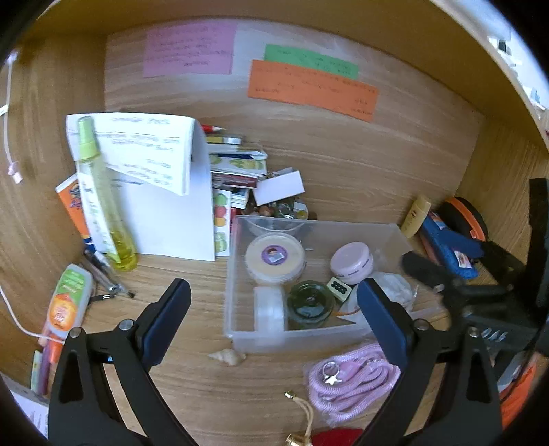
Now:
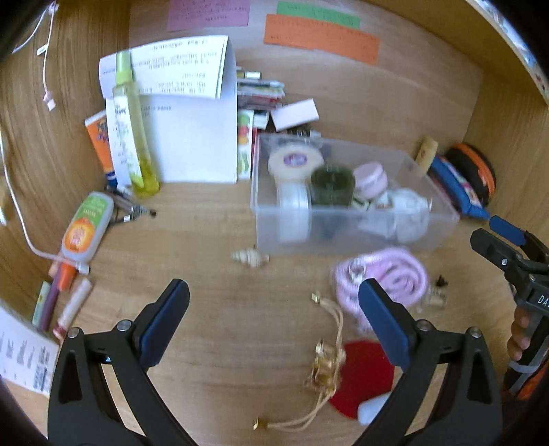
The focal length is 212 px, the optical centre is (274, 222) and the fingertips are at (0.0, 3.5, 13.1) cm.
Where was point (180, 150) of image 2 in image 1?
[155, 227]
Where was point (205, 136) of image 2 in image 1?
[179, 216]
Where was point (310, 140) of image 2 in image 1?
[292, 219]
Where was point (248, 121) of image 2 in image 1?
[225, 201]
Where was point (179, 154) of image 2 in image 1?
[155, 228]
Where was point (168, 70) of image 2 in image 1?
[132, 150]
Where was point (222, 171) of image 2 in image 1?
[200, 249]
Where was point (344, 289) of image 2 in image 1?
[317, 391]
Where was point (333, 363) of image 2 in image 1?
out of view
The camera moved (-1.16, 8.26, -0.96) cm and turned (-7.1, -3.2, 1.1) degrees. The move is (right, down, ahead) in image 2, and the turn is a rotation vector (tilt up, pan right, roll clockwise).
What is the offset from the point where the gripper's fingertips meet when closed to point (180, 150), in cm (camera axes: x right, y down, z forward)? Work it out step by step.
Same point in image 1: (155, 227)
Lens distortion: too large to triangulate
Estimated depth ≈ 27.5 cm
Right of the camera ≈ -13.8 cm
Down from the camera ≈ -10.4 cm
Offset = (right, down, depth) - fingertips = (-13.8, -10.4, 27.5) - (0.0, 3.5, 13.1) = (-13.8, -13.9, 14.4) cm
Is that point where the fingertips would close? no
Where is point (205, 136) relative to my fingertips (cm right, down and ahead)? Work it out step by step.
Same point in image 1: (179, 216)
Lens distortion: too large to triangulate
Estimated depth ≈ 26.3 cm
Right of the camera ≈ -9.5 cm
Down from the camera ≈ -11.9 cm
Offset = (right, down, depth) - fingertips = (-9.5, -11.9, 26.3) - (0.0, 3.5, 13.1) = (-9.5, -15.4, 13.2) cm
Is that point where the fingertips would close? no
